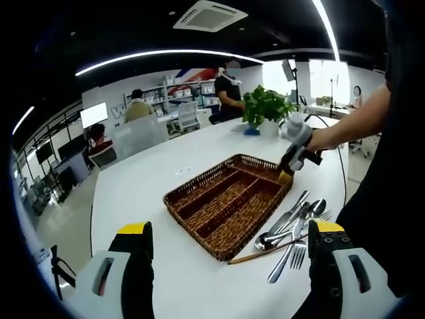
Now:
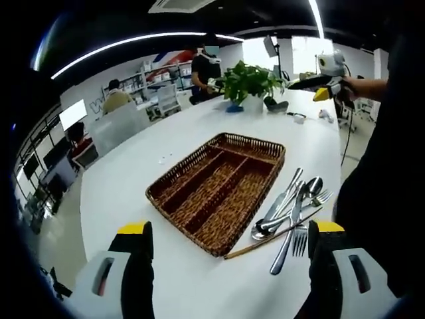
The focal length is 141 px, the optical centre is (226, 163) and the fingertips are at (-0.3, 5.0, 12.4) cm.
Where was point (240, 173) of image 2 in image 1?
[251, 190]
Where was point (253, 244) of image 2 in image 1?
[255, 253]
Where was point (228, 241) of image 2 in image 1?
[233, 246]
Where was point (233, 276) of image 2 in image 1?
[233, 280]
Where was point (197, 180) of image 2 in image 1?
[211, 194]
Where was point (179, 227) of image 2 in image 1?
[191, 231]
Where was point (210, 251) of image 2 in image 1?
[215, 255]
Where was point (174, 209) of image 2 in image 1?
[188, 216]
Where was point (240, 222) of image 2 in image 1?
[245, 232]
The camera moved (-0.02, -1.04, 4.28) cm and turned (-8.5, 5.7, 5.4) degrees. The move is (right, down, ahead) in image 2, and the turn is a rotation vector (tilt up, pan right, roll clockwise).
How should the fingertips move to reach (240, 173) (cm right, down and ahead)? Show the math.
Match in image 1: (251, 190)
Lens distortion: small
Without the rotation = (251, 190) rotated by (8.5, -5.7, -5.4) degrees = (238, 167)
Parallax in y = 167 − 173 = -6 px, too small to triangulate
Depth by eye ≈ 36.9 cm
Right of the camera ≈ 3.9 cm
Down from the camera ≈ 2.6 cm
From the fingertips = (right, down, depth) − fingertips = (3.9, 2.6, 36.9) − (-0.3, 5.0, 12.4) = (4.2, -2.4, 24.5) cm
Between the fingers? no
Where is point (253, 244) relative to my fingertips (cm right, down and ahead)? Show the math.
Match in image 1: (255, 253)
Lens distortion: too large to triangulate
Depth by eye ≈ 23.7 cm
Right of the camera ≈ 5.3 cm
Down from the camera ≈ 15.7 cm
From the fingertips = (right, down, depth) − fingertips = (5.3, 15.7, 23.7) − (-0.3, 5.0, 12.4) = (5.6, 10.7, 11.3) cm
Between the fingers? no
